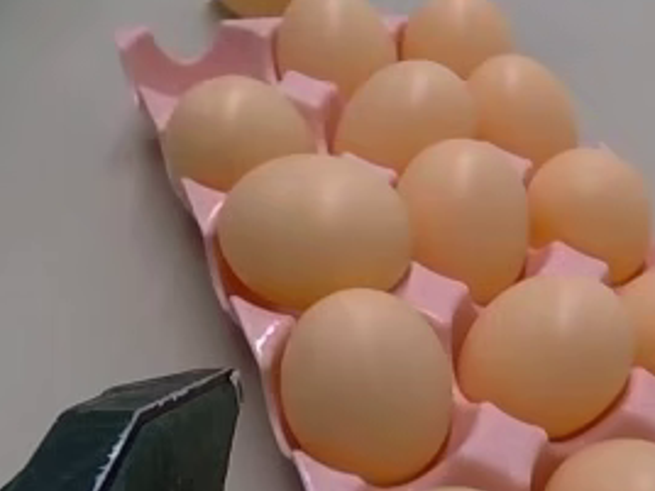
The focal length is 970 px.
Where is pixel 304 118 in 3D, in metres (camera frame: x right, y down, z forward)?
(-0.006, -0.038, 0.303)

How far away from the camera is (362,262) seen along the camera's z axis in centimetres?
24.4

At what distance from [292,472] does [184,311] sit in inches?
2.45

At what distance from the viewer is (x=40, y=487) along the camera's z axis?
0.07 metres

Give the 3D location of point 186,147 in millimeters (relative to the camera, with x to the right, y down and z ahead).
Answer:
(-37, -26, 273)

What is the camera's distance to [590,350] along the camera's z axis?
0.23 m

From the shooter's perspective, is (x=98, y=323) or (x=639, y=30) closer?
(x=98, y=323)

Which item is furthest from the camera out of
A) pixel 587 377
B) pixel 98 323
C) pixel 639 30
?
pixel 639 30

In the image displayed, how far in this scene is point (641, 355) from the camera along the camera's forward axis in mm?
242

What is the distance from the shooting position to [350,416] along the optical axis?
0.21 meters

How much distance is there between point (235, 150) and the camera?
0.895 ft

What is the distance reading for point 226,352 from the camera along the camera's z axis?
277 mm

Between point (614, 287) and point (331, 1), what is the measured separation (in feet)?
0.44

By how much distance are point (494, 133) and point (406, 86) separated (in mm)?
32

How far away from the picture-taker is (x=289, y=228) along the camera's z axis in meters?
0.24

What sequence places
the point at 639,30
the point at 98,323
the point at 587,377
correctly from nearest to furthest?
the point at 587,377, the point at 98,323, the point at 639,30

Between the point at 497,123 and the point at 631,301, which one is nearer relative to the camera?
the point at 631,301

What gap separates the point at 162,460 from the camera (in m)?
0.08

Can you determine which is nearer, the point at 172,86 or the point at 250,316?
the point at 250,316

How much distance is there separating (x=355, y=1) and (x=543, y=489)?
185mm

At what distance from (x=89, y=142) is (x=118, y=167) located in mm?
15

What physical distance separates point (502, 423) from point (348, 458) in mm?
37

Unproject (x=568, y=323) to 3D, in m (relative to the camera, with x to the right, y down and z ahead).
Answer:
(0.058, 0.019, 0.229)
